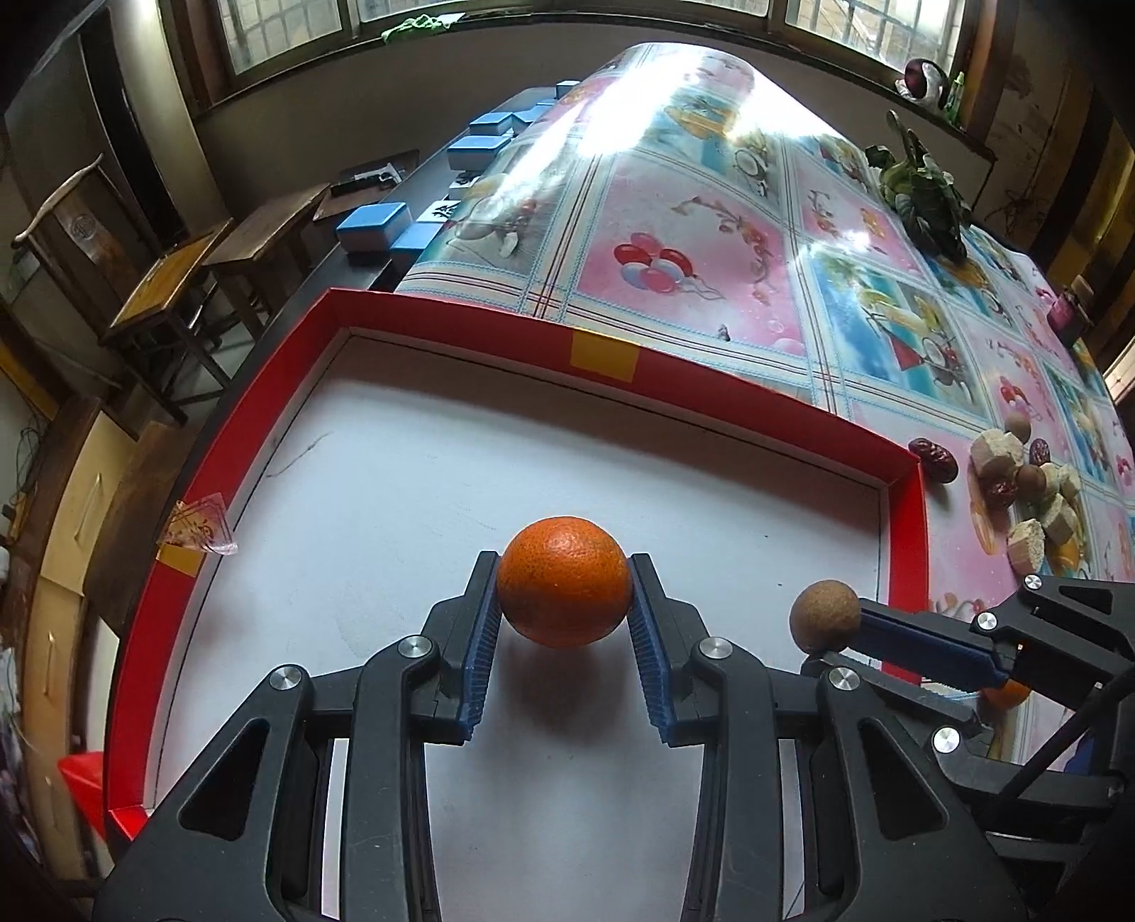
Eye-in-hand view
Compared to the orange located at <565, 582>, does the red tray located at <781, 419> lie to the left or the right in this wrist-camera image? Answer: right
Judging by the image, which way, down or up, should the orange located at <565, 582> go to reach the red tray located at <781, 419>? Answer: up
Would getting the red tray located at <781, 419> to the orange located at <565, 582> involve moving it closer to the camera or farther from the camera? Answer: closer
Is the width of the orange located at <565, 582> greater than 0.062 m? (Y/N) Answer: N
